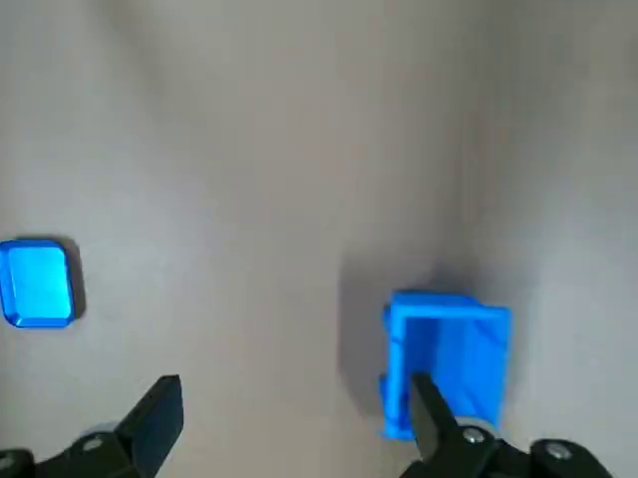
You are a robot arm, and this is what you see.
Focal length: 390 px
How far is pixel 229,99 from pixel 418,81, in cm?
approx 20.6 centimetres
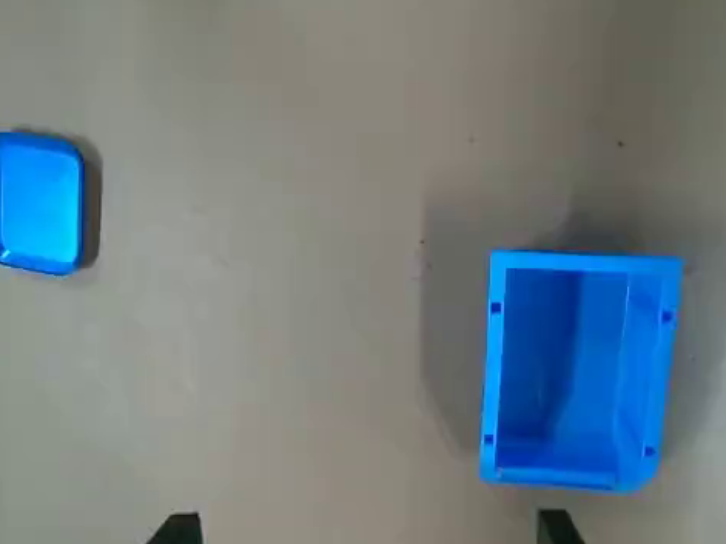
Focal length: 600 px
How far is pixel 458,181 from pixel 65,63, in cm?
approx 32.1 centimetres
